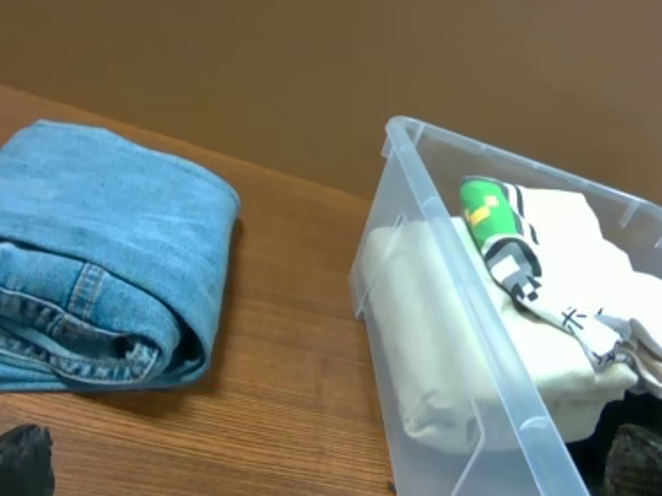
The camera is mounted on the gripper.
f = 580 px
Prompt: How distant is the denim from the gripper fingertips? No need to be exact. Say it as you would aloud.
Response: Twenty-four centimetres

